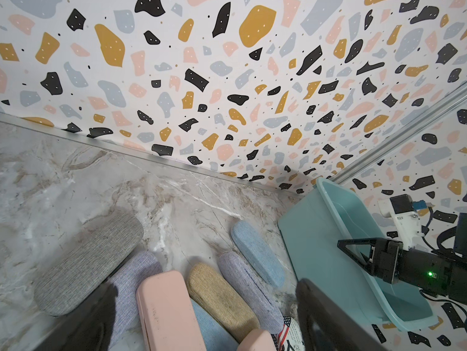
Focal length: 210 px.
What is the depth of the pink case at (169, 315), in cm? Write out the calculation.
True size ≈ 7.3 cm
Edge pixels: (141, 323), (193, 309)
Apparent size = √((193 − 141)² + (323 − 309)²) = 54 px
Depth = focal length × true size ÷ apparent size = 210 × 7.3 ÷ 54 = 28.4 cm
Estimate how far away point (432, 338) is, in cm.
54.1
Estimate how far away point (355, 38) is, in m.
0.405
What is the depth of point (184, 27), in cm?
33.7
